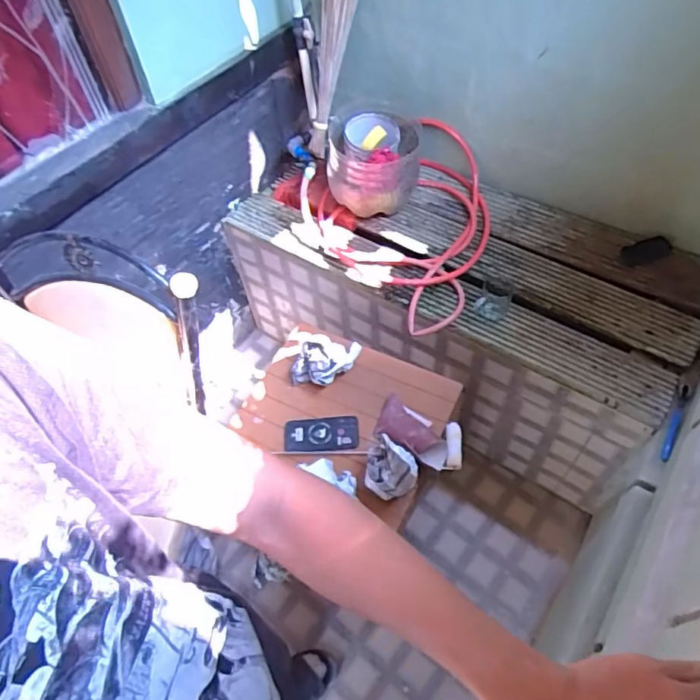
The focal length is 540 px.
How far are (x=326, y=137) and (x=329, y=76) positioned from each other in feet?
0.697

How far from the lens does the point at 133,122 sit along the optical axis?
1141 millimetres

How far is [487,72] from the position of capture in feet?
4.480

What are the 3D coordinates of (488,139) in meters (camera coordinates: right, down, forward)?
(0.372, -0.565, 1.460)

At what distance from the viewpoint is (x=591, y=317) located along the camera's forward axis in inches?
51.14

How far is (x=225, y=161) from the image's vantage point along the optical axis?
143.8 cm

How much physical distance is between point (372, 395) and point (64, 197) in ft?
2.548

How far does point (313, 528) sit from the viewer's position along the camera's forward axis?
1.334 feet

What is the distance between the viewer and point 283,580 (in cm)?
146.4

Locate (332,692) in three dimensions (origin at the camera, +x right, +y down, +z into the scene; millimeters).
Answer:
(-45, 863, 1369)

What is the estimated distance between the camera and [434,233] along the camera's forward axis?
148.2 cm

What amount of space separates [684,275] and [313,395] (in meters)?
0.941

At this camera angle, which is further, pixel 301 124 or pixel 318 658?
pixel 301 124

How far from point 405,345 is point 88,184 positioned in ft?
2.862

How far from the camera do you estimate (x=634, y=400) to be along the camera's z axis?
1.165 metres

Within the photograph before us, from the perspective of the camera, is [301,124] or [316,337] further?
[301,124]

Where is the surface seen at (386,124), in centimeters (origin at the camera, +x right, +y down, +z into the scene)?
(10.0, -61.0, 147.5)

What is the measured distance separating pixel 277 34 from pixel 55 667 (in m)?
1.448

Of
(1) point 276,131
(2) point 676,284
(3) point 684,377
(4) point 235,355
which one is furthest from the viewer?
(4) point 235,355

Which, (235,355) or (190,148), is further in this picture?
(235,355)

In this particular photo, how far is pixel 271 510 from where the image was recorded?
407 mm

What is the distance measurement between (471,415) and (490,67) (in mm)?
917

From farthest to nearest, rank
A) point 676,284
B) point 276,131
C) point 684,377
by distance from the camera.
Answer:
point 276,131, point 676,284, point 684,377
